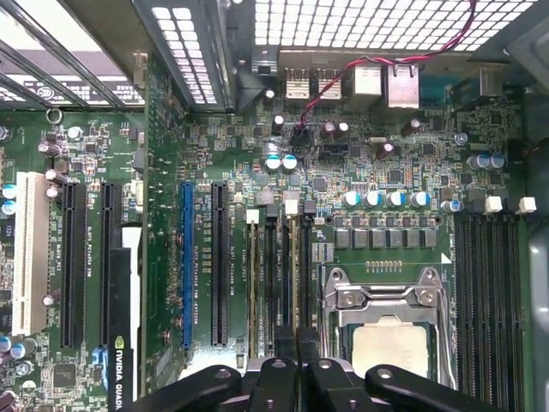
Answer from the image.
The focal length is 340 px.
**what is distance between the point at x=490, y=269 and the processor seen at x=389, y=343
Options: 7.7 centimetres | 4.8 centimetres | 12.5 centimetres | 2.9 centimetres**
7.7 centimetres

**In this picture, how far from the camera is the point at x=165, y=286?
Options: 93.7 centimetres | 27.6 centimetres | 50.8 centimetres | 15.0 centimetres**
15.0 centimetres

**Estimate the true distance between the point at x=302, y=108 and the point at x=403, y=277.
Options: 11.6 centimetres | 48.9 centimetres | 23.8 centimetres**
11.6 centimetres

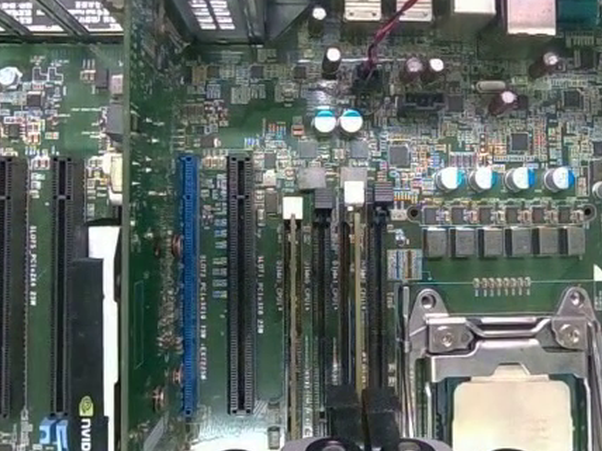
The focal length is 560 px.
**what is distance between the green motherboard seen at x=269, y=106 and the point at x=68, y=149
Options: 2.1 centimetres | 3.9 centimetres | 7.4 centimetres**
7.4 centimetres

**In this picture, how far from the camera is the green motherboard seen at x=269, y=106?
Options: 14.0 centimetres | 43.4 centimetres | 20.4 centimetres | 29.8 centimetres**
20.4 centimetres

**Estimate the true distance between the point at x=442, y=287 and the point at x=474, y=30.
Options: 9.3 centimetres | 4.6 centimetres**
9.3 centimetres

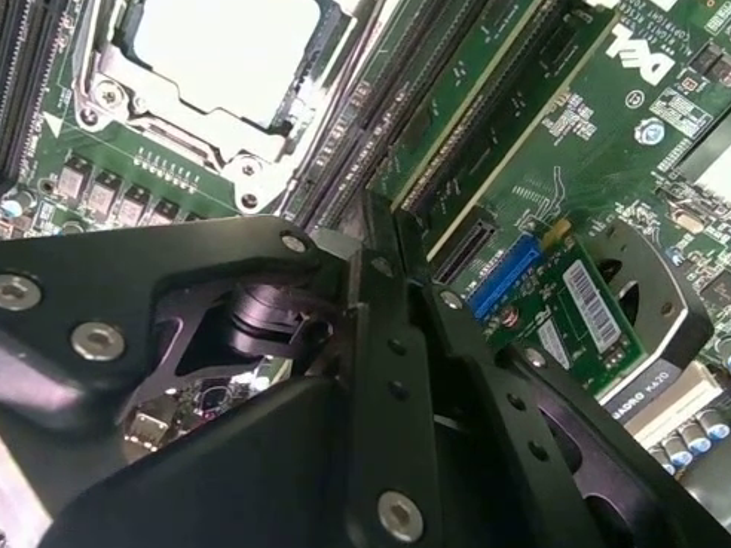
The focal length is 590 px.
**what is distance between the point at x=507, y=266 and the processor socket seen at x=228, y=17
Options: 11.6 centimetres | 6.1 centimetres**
11.6 centimetres

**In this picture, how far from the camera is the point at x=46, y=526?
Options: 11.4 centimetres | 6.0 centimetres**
6.0 centimetres

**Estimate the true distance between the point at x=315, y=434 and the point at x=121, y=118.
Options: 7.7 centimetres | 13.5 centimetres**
13.5 centimetres

